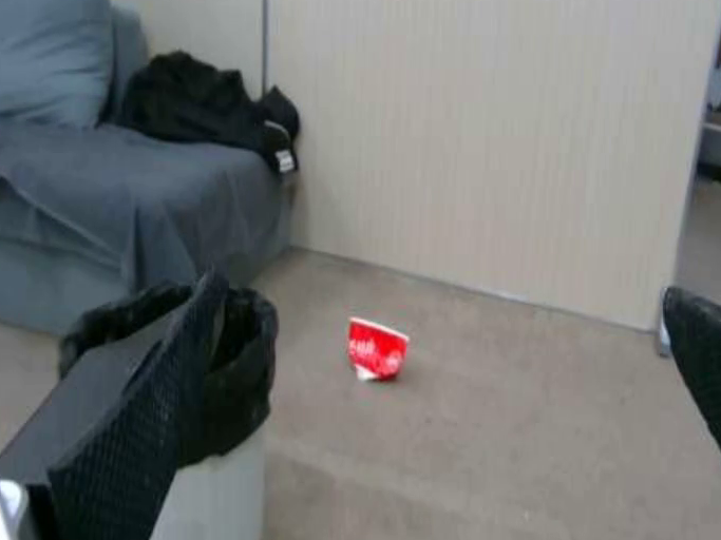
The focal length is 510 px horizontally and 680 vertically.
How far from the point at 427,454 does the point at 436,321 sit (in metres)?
0.51

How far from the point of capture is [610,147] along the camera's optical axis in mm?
1418

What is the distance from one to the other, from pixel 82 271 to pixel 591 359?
1.21m

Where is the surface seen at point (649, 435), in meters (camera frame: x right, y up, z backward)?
(0.608, -0.260, -1.020)

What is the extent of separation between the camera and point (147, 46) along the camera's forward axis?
1881 mm

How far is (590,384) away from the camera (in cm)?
117.9

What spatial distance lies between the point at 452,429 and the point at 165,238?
0.66 m

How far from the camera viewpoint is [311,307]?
4.803 ft

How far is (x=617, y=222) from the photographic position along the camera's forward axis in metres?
1.44

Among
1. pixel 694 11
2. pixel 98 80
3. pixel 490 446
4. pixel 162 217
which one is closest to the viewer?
pixel 490 446

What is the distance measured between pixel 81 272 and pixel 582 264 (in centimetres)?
129.8

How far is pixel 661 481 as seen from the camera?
898mm

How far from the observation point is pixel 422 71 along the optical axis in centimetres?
158.0

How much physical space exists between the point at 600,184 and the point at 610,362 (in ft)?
1.32

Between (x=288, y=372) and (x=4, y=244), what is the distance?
25.98 inches

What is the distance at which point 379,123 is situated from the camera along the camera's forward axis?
1658 millimetres

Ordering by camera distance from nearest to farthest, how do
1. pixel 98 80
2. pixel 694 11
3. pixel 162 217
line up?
pixel 162 217 → pixel 694 11 → pixel 98 80

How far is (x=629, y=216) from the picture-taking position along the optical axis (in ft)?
4.67

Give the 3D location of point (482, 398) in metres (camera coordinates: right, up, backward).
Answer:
(0.271, -0.213, -1.115)

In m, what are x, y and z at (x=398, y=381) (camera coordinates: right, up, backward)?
(0.087, -0.190, -1.161)

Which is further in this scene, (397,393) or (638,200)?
(638,200)

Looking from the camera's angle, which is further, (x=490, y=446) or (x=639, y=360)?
(x=639, y=360)

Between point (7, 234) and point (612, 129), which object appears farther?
point (612, 129)
